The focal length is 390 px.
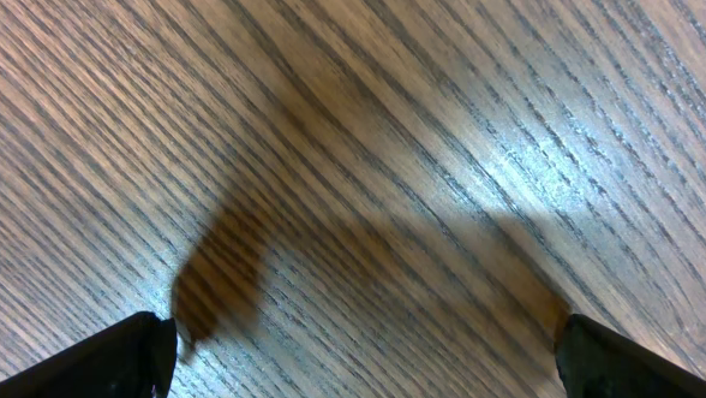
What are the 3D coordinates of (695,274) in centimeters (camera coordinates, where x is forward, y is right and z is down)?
(9.1, 8.1, 1.8)

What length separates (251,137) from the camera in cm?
8.9

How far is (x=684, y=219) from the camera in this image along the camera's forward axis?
0.289 feet

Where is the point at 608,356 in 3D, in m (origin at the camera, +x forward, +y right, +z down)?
(0.073, 0.048, 0.030)

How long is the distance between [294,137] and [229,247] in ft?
0.102

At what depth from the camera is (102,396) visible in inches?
3.09

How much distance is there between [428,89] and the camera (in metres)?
0.084

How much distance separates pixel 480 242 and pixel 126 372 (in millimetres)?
84

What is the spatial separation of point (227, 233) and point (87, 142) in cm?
3.9

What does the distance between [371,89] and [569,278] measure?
6.5 centimetres

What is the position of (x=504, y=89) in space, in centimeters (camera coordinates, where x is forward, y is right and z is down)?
(8.4, 3.3, -2.4)

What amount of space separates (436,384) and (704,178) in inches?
3.10

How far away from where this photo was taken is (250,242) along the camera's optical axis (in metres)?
0.094

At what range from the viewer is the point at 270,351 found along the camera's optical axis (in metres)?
0.100

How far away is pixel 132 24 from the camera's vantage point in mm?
86

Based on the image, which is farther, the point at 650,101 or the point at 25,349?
the point at 25,349

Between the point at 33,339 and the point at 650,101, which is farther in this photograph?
the point at 33,339

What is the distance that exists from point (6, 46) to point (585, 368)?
0.145 meters

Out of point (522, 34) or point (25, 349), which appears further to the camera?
point (25, 349)

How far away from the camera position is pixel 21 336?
104mm

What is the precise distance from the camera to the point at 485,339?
97 mm
